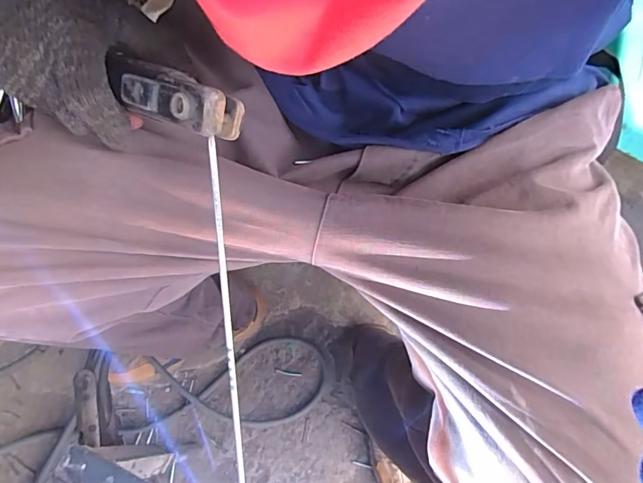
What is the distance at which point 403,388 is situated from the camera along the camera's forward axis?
44.7 cm

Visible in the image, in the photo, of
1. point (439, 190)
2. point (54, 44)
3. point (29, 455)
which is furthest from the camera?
point (29, 455)

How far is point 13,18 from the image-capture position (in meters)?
0.263

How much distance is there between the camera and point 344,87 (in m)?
0.367

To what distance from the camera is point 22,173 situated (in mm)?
289

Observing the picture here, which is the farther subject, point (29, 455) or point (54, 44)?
point (29, 455)

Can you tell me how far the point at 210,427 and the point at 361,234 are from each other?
51.8 cm

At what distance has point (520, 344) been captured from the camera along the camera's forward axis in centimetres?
27.4

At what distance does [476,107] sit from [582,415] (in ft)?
0.740

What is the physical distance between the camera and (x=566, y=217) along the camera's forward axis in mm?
302

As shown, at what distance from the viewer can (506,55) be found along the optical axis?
264 mm

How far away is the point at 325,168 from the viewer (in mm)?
352

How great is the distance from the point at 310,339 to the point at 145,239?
476 millimetres

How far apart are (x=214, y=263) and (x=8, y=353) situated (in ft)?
1.972

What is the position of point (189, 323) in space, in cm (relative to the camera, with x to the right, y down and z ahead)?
(-15.6, 9.6, 50.6)

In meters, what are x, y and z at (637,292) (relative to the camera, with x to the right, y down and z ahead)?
(0.202, 0.034, 0.291)

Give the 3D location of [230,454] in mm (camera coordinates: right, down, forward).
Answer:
(-140, 328, 654)

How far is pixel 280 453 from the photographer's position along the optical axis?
65.8 centimetres

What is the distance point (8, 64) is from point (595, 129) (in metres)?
0.414

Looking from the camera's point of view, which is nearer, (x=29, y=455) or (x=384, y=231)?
(x=384, y=231)

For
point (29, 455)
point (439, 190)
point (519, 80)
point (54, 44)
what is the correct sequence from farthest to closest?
point (29, 455) > point (439, 190) > point (519, 80) > point (54, 44)

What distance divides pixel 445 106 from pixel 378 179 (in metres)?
0.076

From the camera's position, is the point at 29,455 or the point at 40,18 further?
the point at 29,455
